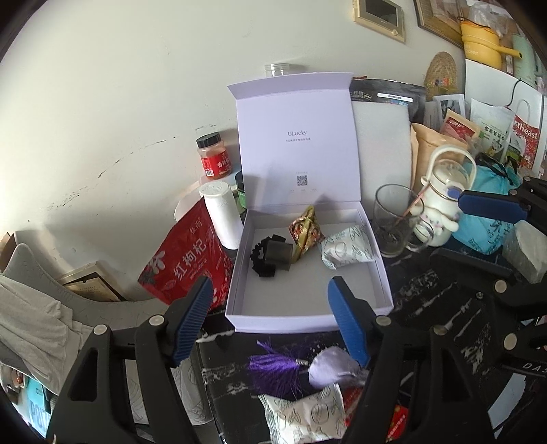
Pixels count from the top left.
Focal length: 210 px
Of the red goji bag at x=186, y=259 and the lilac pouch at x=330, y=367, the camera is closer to the lilac pouch.
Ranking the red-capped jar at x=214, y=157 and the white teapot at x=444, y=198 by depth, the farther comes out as the red-capped jar.
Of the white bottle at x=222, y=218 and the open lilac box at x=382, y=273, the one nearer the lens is the open lilac box.
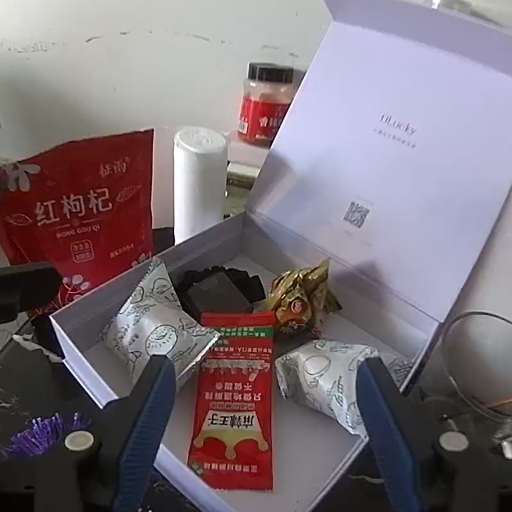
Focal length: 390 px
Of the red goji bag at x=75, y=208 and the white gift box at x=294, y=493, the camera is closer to the white gift box.
